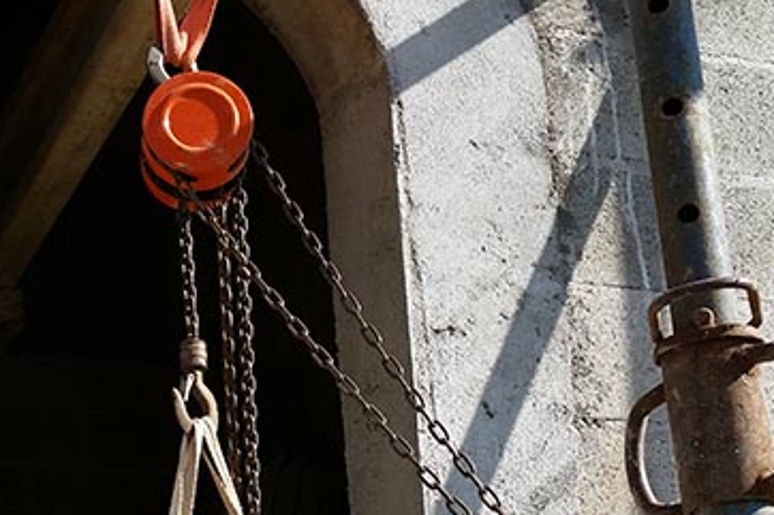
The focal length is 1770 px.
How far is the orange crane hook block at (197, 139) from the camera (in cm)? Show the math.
Opposite edges: (195, 71), (195, 207)
Physical size: about 17.5 cm
Apparent size = 207 - 71 = 136 px
Distance = focal length * physical size / apparent size = 1770 * 17.5 / 136 = 227.8 cm
